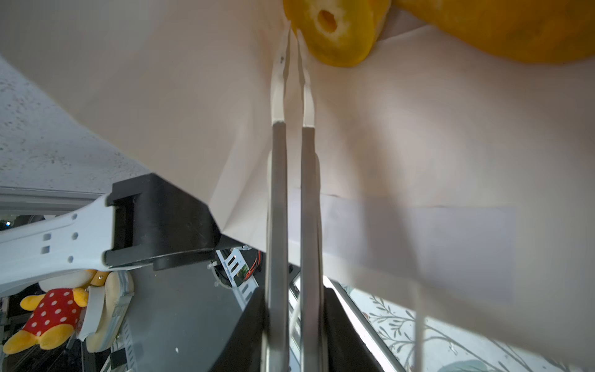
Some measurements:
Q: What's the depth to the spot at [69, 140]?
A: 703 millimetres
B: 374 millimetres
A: B
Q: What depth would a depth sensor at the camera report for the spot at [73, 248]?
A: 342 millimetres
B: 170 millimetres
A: B
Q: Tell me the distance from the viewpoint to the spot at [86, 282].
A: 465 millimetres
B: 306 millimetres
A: A
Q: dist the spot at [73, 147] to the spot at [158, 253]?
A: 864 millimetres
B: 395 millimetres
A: B
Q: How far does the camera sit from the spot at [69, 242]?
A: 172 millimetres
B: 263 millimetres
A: A
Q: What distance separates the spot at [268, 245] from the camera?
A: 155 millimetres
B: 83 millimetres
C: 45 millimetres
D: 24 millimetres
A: B
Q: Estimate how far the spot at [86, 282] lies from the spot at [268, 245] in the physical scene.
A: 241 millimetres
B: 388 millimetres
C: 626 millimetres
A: C
